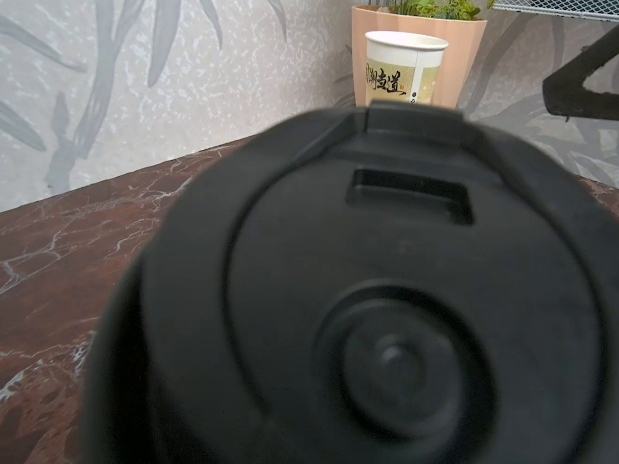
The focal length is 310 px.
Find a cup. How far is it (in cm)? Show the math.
Position in the image: (403, 55)
Endpoints: (365, 68), (438, 68)
Size in the image = 438 − 365 = 73 px
True size ≈ 7.7 cm
Distance from the camera = focal length × true size ÷ size in the image = 310 × 7.7 ÷ 73 = 32.7 cm
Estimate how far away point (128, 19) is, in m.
0.375
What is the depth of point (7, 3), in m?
0.299
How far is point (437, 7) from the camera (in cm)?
46.7
